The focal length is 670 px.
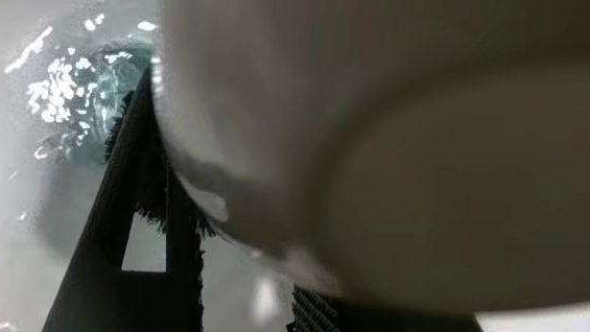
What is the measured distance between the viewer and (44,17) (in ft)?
1.103

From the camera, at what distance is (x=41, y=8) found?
32.6cm

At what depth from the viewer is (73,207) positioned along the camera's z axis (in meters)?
0.393

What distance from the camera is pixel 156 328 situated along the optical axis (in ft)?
0.261

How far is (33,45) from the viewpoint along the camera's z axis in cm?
34.7

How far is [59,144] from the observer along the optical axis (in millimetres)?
386

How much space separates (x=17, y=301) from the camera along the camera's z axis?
0.374 m
